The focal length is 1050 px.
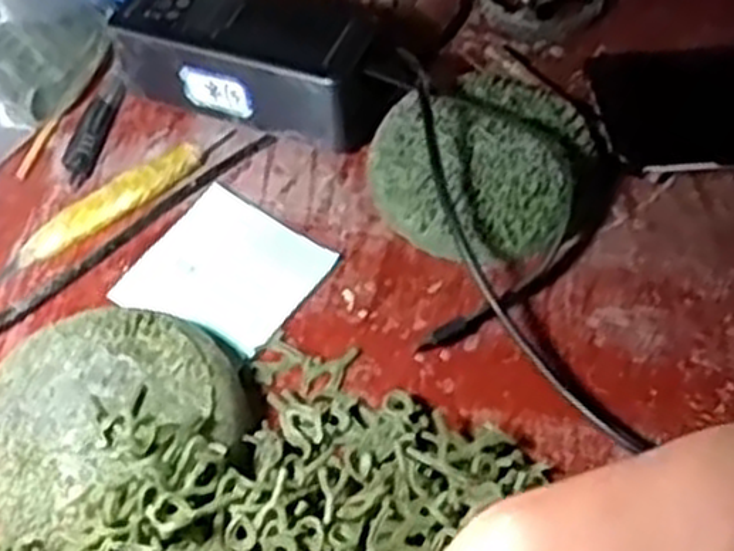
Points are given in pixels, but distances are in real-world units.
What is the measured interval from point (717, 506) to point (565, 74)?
1.137 ft

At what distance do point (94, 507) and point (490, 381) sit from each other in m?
0.171

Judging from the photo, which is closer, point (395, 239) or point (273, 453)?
point (273, 453)

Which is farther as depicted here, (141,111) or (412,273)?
(141,111)

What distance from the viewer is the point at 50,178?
522mm

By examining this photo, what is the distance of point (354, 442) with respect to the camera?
16.37 inches

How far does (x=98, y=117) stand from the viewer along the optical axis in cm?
53.2

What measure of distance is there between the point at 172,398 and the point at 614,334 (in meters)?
0.191

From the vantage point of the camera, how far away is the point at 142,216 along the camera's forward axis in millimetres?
506

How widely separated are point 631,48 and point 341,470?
0.281 metres

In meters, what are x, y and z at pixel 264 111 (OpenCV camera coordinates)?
(-0.050, -0.080, 0.512)

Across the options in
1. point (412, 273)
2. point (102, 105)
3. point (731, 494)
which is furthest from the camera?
point (102, 105)

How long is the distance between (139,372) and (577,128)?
238 mm

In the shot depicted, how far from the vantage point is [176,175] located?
0.509 metres

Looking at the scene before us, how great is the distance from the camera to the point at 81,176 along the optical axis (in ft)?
1.699

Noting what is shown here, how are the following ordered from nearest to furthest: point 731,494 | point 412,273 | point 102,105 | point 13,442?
point 731,494 < point 13,442 < point 412,273 < point 102,105

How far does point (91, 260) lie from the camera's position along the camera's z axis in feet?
1.581

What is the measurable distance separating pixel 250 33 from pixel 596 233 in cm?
18.9

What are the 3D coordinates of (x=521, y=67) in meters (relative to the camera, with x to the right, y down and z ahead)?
(0.081, -0.109, 0.550)

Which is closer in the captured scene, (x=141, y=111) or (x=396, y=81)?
(x=396, y=81)

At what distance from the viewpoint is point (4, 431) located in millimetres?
395

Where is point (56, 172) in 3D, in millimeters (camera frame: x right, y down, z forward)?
(-155, -51, 519)

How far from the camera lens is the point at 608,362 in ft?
1.467
